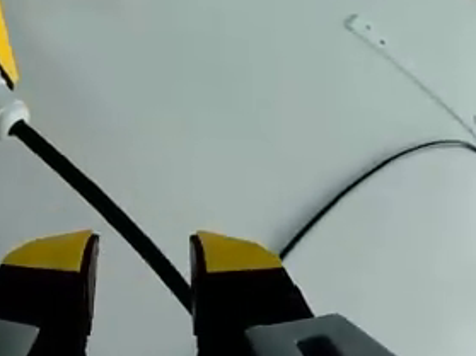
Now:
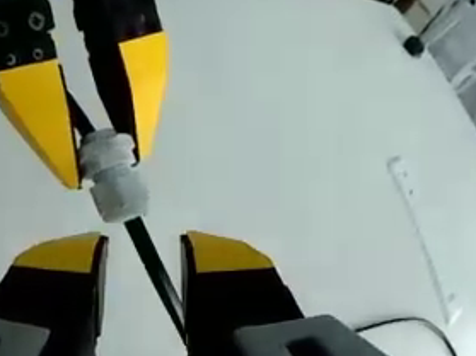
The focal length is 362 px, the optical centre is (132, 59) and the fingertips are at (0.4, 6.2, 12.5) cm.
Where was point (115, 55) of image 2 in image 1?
out of view
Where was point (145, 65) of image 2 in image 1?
out of view
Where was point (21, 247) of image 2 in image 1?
[8, 247]
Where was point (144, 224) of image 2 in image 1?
[34, 130]
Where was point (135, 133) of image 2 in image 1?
out of view
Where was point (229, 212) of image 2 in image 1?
[195, 125]
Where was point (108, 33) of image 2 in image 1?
out of view
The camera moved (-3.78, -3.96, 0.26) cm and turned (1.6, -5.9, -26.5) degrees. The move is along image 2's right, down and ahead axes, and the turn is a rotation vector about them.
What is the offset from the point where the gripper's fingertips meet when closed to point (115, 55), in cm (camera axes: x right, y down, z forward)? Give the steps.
In image 1: out of view, so can't triangulate
Depth by eye ≈ 13.2 cm
Right of the camera = (x − centre x) × depth ÷ focal length = (115 − 132) × 13.2 ÷ 362 = -0.6 cm
Down from the camera = (y − centre y) × depth ÷ focal length = (55 − 59) × 13.2 ÷ 362 = -0.1 cm
Offset = (right, down, depth) − fingertips = (-0.6, -0.1, 13.2) − (0.4, 6.2, 12.5) = (-1.0, -6.3, 0.7) cm
Between the fingers? no
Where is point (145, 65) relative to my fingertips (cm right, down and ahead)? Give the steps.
In image 1: out of view, so can't triangulate
Depth by eye ≈ 13.3 cm
Right of the camera = (x − centre x) × depth ÷ focal length = (145 − 132) × 13.3 ÷ 362 = 0.5 cm
Down from the camera = (y − centre y) × depth ÷ focal length = (65 − 59) × 13.3 ÷ 362 = 0.2 cm
Offset = (right, down, depth) − fingertips = (0.5, 0.2, 13.3) − (0.4, 6.2, 12.5) = (0.1, -6.0, 0.8) cm
Between the fingers? no
